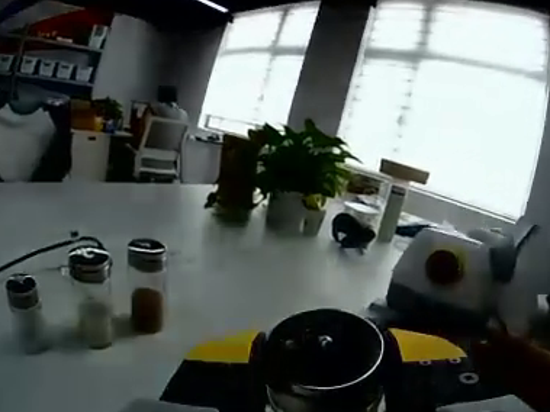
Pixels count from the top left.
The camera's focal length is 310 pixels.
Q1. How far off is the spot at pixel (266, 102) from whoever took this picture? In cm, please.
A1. 345.0 centimeters

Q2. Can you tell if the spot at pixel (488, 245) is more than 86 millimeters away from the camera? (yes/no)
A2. Yes

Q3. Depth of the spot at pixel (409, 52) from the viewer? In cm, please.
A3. 229.5 centimeters

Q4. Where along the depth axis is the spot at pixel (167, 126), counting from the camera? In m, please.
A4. 2.571 meters

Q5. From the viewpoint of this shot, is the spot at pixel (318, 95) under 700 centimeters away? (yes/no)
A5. Yes

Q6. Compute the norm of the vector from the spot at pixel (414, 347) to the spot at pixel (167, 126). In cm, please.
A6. 279.1 centimeters

